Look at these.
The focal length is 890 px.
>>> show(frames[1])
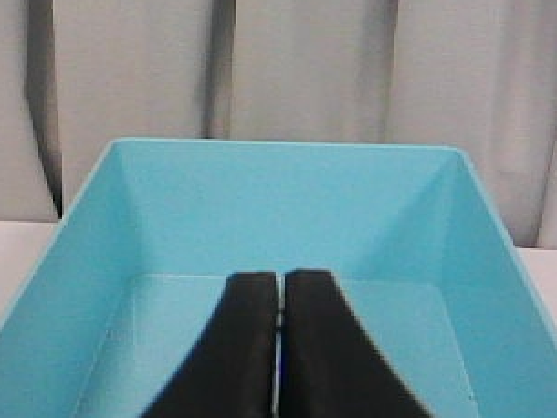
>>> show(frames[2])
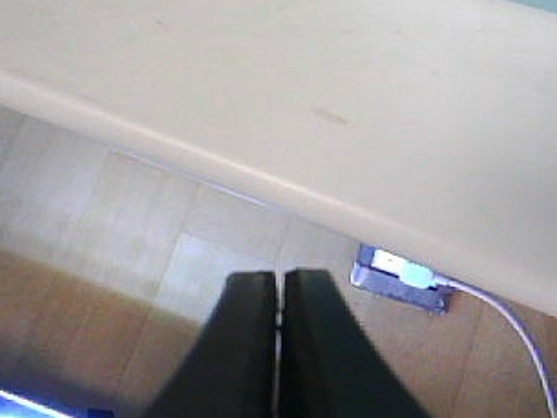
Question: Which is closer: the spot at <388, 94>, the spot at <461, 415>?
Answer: The spot at <388, 94>.

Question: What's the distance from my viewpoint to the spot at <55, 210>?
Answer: 1147 mm.

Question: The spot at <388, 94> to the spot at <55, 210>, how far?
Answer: 872 mm.

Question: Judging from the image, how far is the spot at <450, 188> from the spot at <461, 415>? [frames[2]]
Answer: 749 mm.

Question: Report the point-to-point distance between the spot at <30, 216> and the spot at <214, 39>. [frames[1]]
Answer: 211 mm.

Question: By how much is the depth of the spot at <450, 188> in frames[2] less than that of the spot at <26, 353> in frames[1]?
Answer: 80 mm.

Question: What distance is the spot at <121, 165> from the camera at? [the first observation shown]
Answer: 590 mm.

